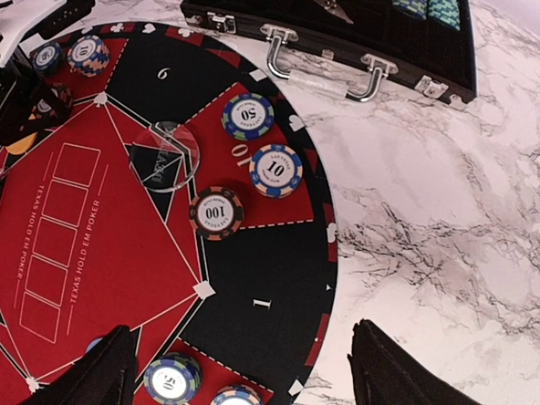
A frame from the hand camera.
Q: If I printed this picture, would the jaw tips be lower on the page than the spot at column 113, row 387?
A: no
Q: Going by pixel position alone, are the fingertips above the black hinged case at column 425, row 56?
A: no
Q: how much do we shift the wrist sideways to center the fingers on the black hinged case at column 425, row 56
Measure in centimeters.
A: right by 18.0
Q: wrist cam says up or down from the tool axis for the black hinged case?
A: up
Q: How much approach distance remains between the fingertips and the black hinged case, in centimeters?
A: 21.9
